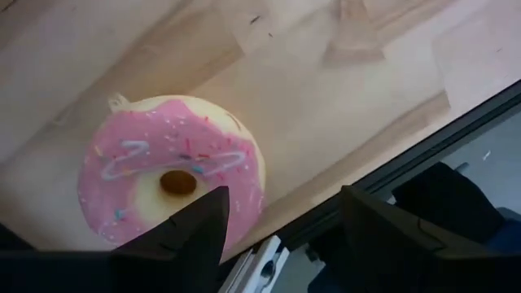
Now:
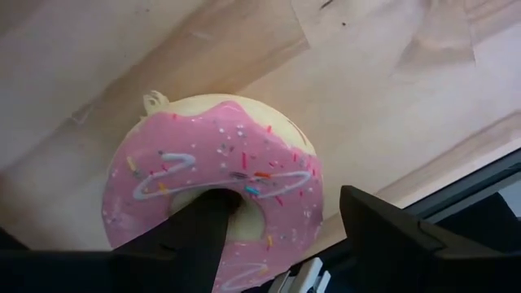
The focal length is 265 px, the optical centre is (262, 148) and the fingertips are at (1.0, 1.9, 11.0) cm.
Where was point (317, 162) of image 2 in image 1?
[251, 145]
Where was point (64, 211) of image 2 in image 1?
[49, 200]
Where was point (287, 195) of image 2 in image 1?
[227, 172]
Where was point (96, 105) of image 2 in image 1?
[72, 109]
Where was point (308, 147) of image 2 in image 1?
[244, 133]
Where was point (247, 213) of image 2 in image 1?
[197, 189]
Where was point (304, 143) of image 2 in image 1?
[239, 130]
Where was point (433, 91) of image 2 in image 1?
[354, 85]
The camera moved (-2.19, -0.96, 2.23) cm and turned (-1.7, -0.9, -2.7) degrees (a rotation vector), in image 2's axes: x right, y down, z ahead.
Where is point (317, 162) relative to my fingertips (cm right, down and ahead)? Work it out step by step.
Match in image 1: (251, 145)
Lens distortion: small
With the camera's turn undone = (251, 145) rotated by (1.7, 0.9, 2.7) degrees = (255, 137)
Disparity in x = 255 - 317 = -62 px
Pixels from centre = 255 - 262 = -7 px
Depth = (focal length × move right - pixels from centre × move ahead) / disparity = (265 × (-2.19) - (-7) × 2.23) / (-62) = (-580.35 - (-15.61)) / (-62) = -564.74 / (-62) = 9.1 cm
Right of the camera = (x - centre x) × depth / focal length = (317 - 262) × 9.1 / 265 = 1.9 cm
Down from the camera = (y - centre y) × depth / focal length = (162 - 148) × 9.1 / 265 = 0.5 cm
Offset = (right, down, depth) - fingertips = (1.9, 0.5, 9.1) - (1.0, 1.9, 11.0) = (0.9, -1.4, -1.9) cm
Would the fingertips close on that exact spot? no
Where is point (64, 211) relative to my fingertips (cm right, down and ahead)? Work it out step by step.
Match in image 1: (49, 200)
Lens distortion: small
With the camera's turn undone = (49, 200) rotated by (1.7, 0.9, 2.7) degrees = (55, 181)
Disparity in y = 181 - 211 = -30 px
Pixels from centre = 181 - 148 = 33 px
Depth = (focal length × move down - pixels from centre × move ahead) / disparity = (265 × (-0.96) - 33 × 2.23) / (-30) = (-254.4 - 73.59) / (-30) = -327.99 / (-30) = 10.9 cm
Right of the camera ≈ -8.3 cm
Down from the camera ≈ 2.6 cm
Offset = (right, down, depth) - fingertips = (-8.3, 2.6, 10.9) - (1.0, 1.9, 11.0) = (-9.3, 0.7, -0.1) cm
Would the fingertips close on that exact spot? no
